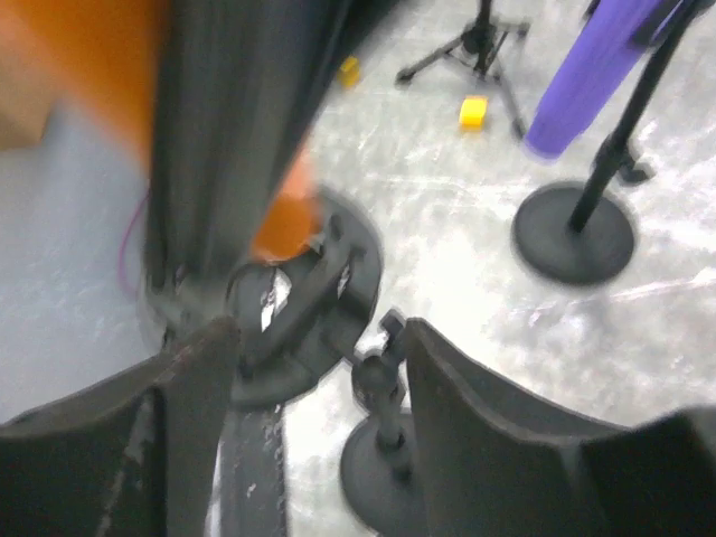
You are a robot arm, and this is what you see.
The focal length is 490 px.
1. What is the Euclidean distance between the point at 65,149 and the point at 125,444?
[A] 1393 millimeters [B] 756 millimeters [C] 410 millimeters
[B] 756 millimeters
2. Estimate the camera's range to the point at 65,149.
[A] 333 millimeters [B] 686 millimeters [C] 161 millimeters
[B] 686 millimeters
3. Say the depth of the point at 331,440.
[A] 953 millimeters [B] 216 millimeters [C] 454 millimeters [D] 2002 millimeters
[C] 454 millimeters
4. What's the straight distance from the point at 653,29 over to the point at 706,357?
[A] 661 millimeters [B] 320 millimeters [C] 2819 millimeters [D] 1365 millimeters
[B] 320 millimeters
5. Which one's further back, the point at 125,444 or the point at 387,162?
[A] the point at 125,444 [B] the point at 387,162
[B] the point at 387,162
